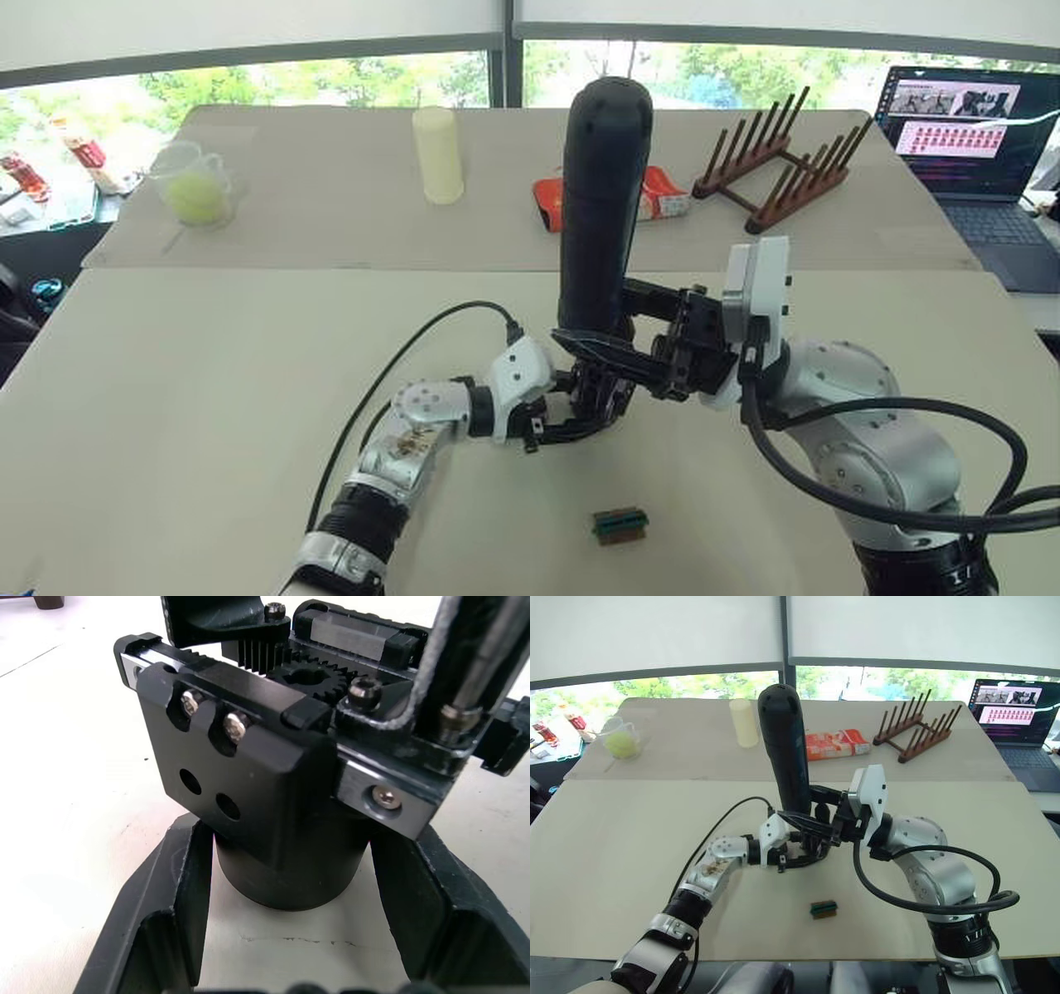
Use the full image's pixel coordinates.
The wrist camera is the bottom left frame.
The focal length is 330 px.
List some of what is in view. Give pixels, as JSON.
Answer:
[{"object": "shiny metal shaft", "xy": [487, 660]}]

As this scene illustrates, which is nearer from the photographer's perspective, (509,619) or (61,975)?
(509,619)

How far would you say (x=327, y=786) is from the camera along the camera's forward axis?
61mm

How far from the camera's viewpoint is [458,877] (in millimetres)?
62

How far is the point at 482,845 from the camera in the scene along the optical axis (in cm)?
11.0

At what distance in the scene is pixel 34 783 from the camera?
137 millimetres

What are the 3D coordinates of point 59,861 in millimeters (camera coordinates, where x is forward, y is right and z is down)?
(108, -68, 22)

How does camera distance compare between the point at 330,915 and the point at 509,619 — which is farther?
the point at 330,915

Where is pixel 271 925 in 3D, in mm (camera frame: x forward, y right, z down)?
(94, 3, 38)

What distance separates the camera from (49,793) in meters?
0.13

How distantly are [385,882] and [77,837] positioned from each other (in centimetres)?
10.3

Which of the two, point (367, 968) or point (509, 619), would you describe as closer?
point (509, 619)

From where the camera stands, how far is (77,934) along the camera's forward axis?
0.298 feet

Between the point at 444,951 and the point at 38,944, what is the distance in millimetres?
101

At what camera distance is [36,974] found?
8.3 cm

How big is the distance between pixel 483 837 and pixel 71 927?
136 millimetres

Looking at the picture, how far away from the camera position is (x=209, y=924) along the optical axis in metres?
0.09

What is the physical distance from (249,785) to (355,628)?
46 mm
